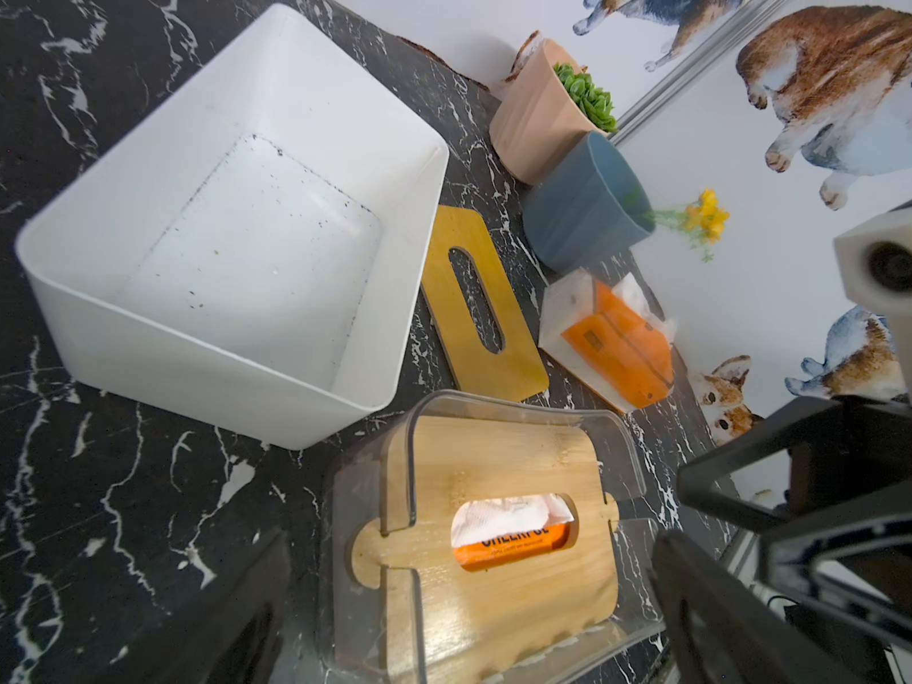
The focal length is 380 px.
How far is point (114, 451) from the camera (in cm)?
17.4
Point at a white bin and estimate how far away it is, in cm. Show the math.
Pixel: (224, 260)
Endpoints: (117, 393), (423, 122)
Size in the image = sqrt((423 - 117)^2 + (393 - 122)^2) = 409 px
True size ≈ 23.4 cm
Depth = focal length * true size / size in the image = 380 * 23.4 / 409 = 21.7 cm
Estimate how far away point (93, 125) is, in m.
0.218
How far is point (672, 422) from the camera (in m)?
0.576
